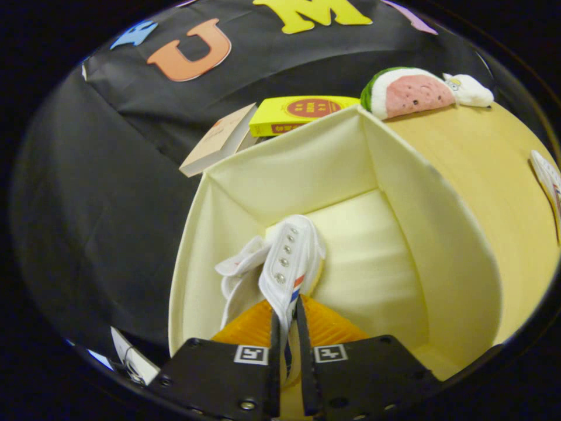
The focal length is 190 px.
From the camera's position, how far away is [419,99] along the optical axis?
268mm

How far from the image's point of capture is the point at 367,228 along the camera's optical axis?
23.8 cm

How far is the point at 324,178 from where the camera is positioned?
0.700 ft

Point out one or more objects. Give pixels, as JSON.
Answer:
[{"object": "plush", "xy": [408, 90]}, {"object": "shoe", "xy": [291, 257]}, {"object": "counter", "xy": [484, 169]}, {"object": "box", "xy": [425, 234]}]

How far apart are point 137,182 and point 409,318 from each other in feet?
3.026

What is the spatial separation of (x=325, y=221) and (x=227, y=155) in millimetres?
254

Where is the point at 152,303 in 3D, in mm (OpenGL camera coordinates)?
(-589, -476, -594)

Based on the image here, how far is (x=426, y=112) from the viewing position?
31.7 centimetres

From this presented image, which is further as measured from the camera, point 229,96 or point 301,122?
point 229,96

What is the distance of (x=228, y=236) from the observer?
0.203 metres

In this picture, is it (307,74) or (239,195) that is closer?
(239,195)

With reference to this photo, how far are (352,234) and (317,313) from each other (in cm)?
16.8

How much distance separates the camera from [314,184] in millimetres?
220

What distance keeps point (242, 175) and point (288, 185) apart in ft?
0.183

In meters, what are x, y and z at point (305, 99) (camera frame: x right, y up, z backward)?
(0.062, 0.333, -0.408)

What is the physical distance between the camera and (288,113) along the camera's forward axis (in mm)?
374

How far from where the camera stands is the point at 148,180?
0.649 meters

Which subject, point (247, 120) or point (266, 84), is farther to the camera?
point (266, 84)
